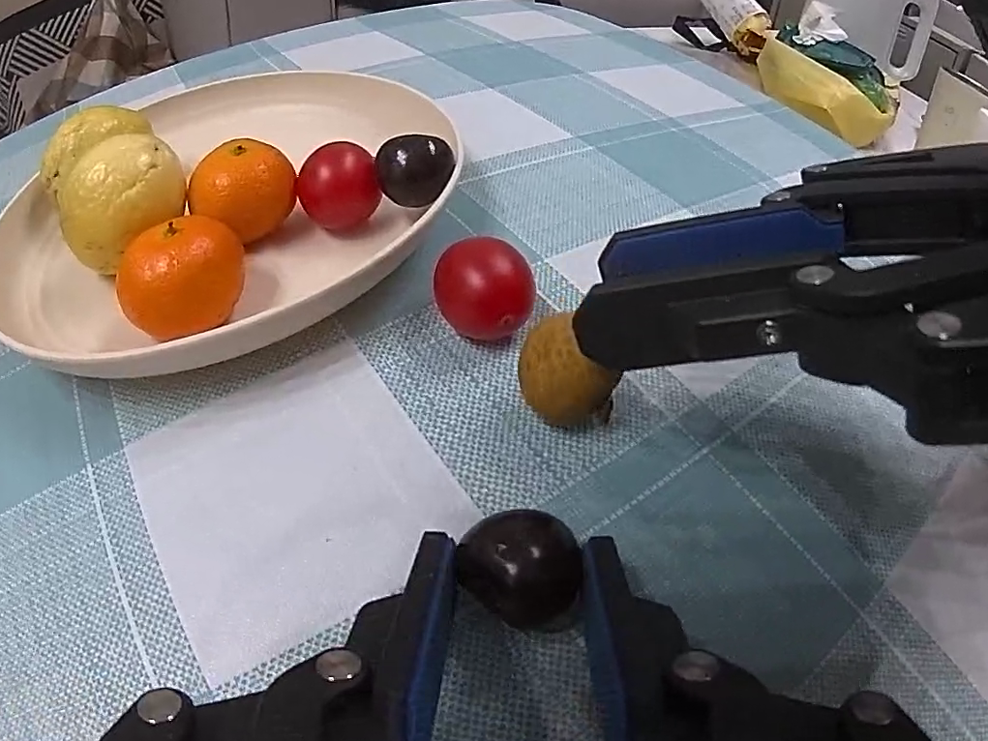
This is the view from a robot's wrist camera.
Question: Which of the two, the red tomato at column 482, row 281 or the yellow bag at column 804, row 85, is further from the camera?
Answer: yellow bag

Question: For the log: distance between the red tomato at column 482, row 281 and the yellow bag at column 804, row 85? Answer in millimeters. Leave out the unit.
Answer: 552

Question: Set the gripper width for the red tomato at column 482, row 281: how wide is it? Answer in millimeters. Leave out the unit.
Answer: 29

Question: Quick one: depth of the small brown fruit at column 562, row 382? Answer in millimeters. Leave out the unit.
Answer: 142

